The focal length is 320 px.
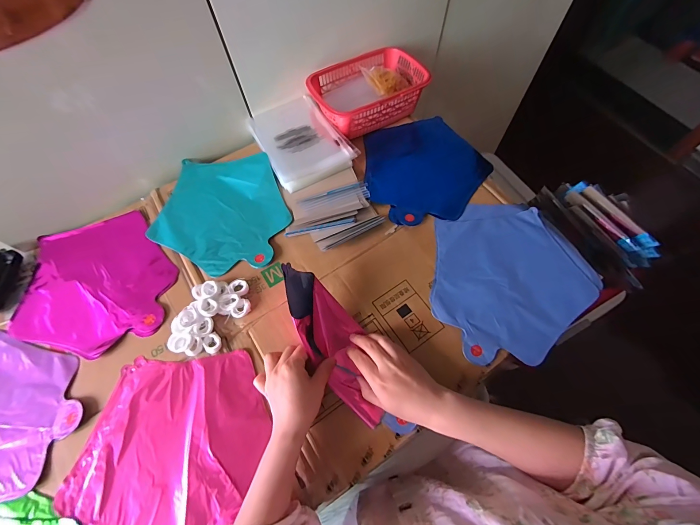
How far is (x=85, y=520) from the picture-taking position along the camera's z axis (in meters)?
0.37

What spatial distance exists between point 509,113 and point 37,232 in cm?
148.5

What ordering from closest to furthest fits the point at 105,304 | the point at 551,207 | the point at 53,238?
the point at 105,304 < the point at 53,238 < the point at 551,207

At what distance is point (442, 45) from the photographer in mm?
1273

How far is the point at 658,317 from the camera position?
1.59 metres

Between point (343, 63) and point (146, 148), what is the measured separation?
452 mm

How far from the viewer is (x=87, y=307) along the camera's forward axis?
0.48 metres

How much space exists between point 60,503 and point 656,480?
63.8 centimetres

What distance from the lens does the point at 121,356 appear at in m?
0.45

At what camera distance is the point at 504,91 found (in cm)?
123.1

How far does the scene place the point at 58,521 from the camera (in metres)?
0.37

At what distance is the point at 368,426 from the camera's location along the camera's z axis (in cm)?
40.8

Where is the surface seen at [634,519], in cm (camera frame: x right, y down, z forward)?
(23.9, 21.6, 26.7)

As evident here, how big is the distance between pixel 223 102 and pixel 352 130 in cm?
32.9

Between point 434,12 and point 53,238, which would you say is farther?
point 434,12

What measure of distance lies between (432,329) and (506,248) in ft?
0.62

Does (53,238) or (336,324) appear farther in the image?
(53,238)

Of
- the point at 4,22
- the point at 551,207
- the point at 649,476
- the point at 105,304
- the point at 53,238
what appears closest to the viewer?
the point at 649,476

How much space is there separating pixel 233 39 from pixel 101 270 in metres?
0.45

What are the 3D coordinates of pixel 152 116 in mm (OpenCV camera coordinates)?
(-434, -322, 699)

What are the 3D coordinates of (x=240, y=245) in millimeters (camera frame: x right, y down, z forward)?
(-180, -27, 523)

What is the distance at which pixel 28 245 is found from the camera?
0.54 metres

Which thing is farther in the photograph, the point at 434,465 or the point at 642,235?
the point at 642,235
